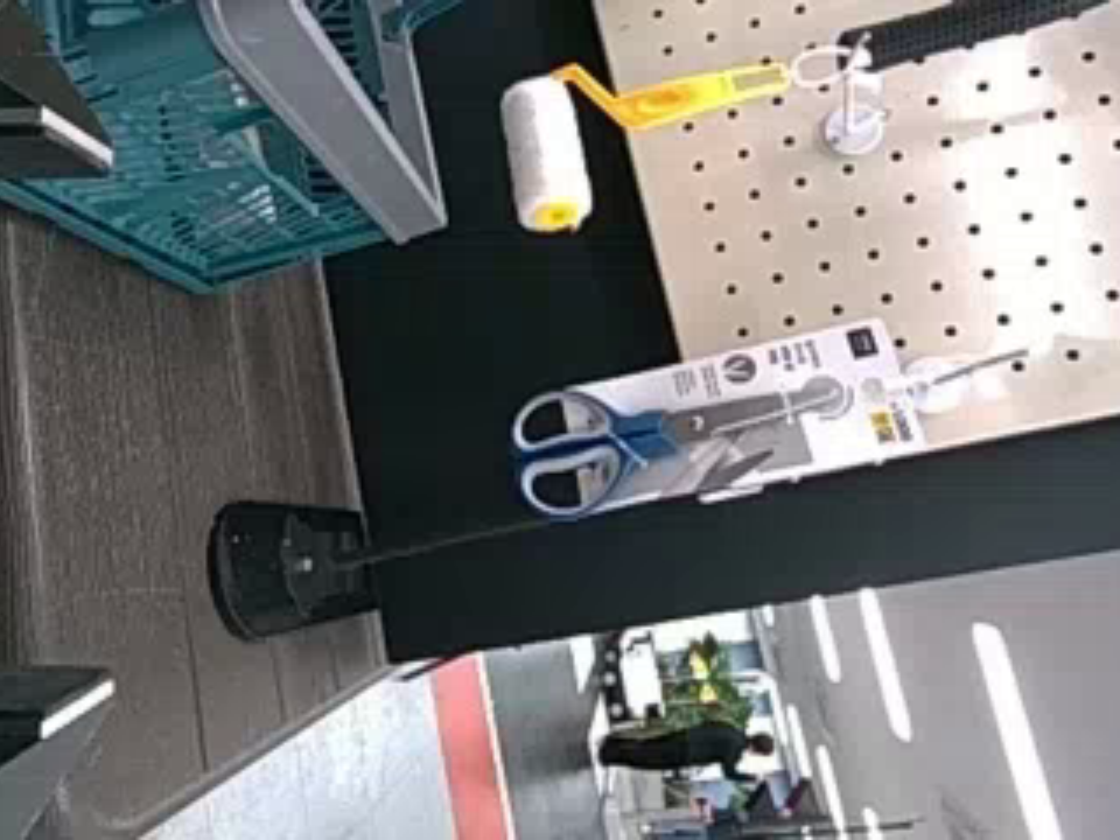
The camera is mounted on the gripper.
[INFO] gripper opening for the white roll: 0.040 m
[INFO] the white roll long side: 0.085 m
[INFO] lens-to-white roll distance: 0.425 m
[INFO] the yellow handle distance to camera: 0.421 m
